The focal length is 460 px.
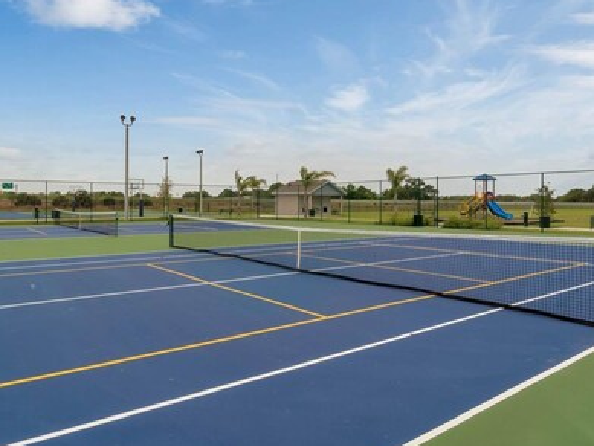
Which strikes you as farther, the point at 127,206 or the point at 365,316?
the point at 127,206

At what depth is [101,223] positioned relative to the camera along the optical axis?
30168 mm

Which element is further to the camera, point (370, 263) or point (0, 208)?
point (0, 208)

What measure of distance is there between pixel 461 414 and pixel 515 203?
49.8 metres

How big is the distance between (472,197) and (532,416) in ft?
101

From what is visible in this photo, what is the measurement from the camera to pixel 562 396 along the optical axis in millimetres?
4763

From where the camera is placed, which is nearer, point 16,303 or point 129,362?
point 129,362

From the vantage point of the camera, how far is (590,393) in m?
4.87

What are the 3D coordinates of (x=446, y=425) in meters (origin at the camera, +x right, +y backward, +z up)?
(1.27, -4.09, -1.72)

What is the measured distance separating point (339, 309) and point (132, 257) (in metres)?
8.90

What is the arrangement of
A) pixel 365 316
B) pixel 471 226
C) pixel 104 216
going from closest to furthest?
pixel 365 316
pixel 471 226
pixel 104 216

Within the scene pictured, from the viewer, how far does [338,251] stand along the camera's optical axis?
1711cm

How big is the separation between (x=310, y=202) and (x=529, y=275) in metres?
34.3

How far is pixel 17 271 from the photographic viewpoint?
11.8 metres

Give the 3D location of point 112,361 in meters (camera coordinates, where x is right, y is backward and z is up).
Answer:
(-2.22, -5.44, -1.65)

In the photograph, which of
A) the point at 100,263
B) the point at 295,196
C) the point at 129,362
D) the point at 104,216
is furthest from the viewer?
the point at 295,196

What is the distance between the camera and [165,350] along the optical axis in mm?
5829

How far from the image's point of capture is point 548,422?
4207mm

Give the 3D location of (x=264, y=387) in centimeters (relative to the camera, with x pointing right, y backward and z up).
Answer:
(-34, -478, -168)

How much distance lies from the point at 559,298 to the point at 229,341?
6.80m

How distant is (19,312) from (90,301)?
1224 millimetres

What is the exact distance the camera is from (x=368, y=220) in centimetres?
3759

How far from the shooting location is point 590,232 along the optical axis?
25612mm
